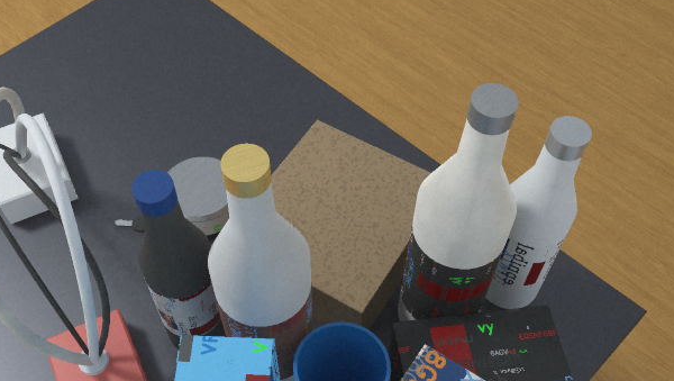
What is the depth value of the bottle at pixel [261, 263]?
A: 1.232 metres
B: 0.790 metres
C: 0.506 metres
D: 1.921 metres
C
distance from camera to the surface at [144, 374]?
A: 0.349 metres
B: 0.186 metres
C: 0.655 metres
D: 0.099 metres
C
Measure the straight-line distance from the bottle at pixel [261, 263] to the box at pixel [492, 351].
A: 0.120 metres
B: 0.062 metres
C: 0.450 metres
D: 0.233 metres
D
Could you estimate how far the box at pixel [492, 351] is from the camera?
A: 0.292 metres
B: 0.624 metres
B
Estimate the distance from the camera to the surface at [534, 256].
A: 1.153 metres
B: 0.651 metres
B
What's the 3D distance the surface at [144, 374] to the surface at [354, 209]?
A: 0.591 metres
B: 0.248 metres
C: 0.383 metres
D: 0.161 metres
B
Camera-to-surface at [545, 287] range?
A: 0.747 metres
B: 0.387 metres
C: 0.200 metres
D: 0.104 metres
A
